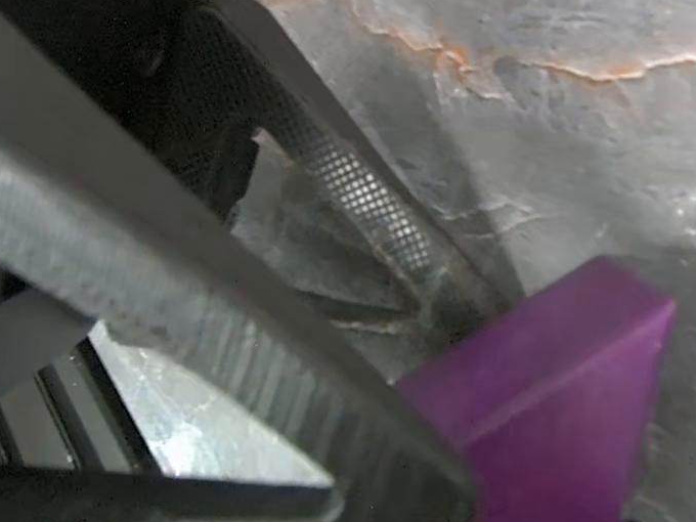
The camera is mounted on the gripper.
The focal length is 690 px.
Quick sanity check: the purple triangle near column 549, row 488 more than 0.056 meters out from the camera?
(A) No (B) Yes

(B) Yes

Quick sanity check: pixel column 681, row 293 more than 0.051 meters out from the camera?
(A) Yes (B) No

(A) Yes

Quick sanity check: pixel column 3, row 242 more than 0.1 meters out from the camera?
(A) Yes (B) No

(B) No

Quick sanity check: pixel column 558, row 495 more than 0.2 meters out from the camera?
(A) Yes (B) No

(B) No

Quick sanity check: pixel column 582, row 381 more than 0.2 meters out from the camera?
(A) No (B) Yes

(A) No

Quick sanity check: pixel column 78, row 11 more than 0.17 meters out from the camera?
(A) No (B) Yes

(A) No

